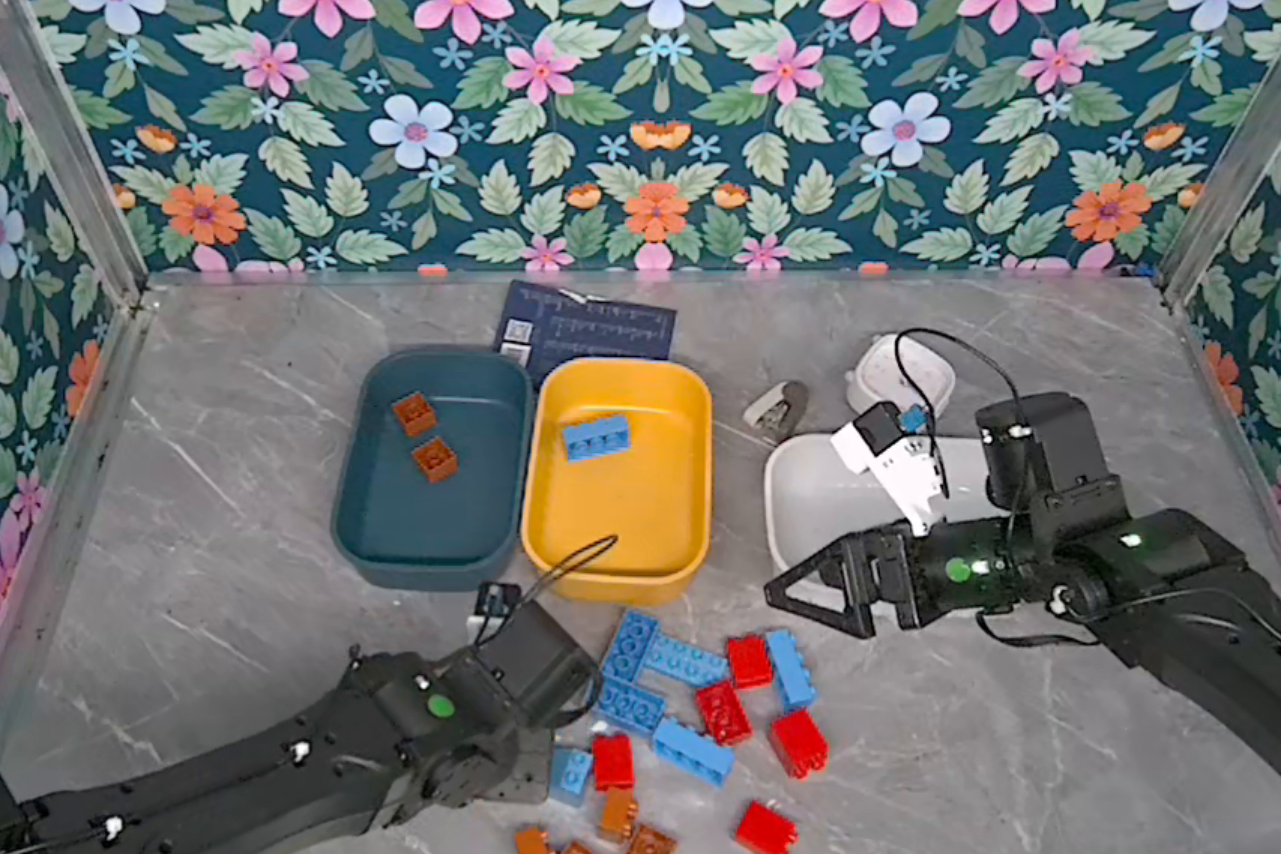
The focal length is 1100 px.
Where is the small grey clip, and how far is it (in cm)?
(778, 408), 107.8 cm
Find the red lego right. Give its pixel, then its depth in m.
(805, 749), 0.883 m
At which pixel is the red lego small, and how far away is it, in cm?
(614, 751), 86.9 cm
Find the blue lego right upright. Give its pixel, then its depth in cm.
(793, 674), 90.3 cm
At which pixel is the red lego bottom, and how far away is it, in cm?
(762, 827), 84.7 cm
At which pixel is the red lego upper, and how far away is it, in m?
(750, 664), 0.927 m
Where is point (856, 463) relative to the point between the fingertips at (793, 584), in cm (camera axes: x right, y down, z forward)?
3.5, -9.0, -4.0
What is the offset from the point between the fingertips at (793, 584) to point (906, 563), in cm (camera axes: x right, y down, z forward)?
5.4, -3.0, -9.3
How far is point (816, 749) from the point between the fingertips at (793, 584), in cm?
17.9
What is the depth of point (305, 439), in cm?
108.9
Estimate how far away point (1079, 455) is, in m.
0.646
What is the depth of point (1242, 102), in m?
1.085
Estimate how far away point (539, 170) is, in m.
1.152
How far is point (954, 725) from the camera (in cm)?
90.3
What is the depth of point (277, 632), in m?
0.962
